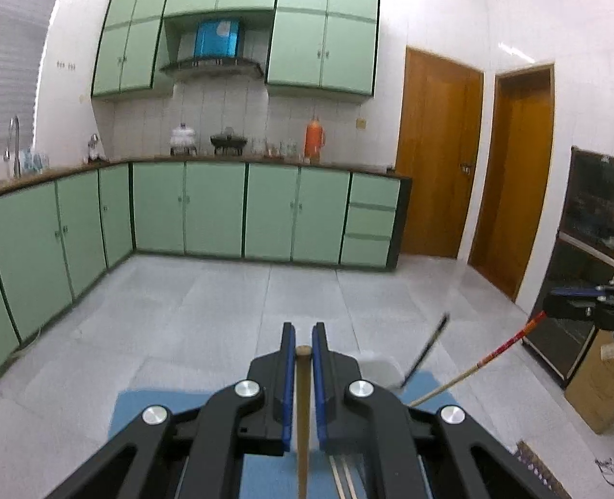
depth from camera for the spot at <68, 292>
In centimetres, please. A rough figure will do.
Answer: 124
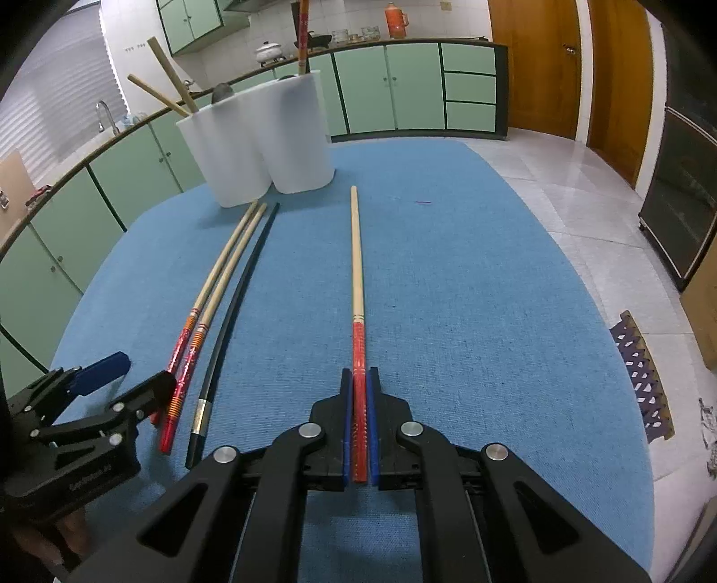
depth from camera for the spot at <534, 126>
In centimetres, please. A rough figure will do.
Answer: 173
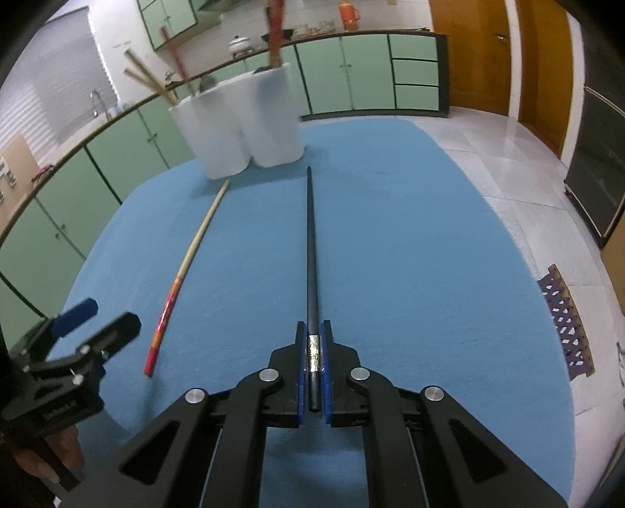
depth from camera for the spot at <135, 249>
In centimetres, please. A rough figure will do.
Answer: 24
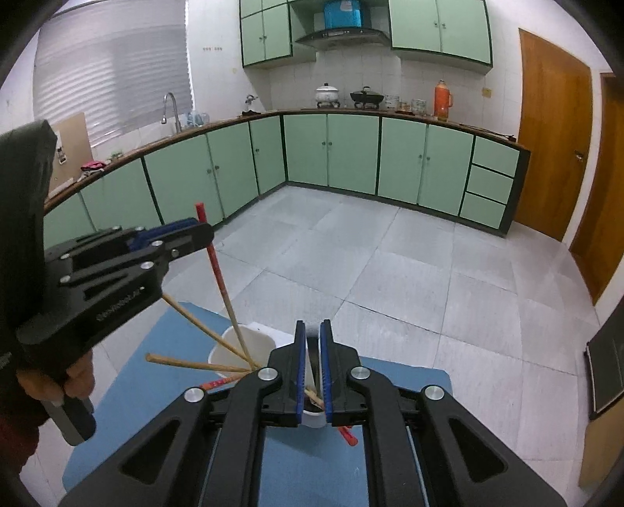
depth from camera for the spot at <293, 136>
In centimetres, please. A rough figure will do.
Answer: 198
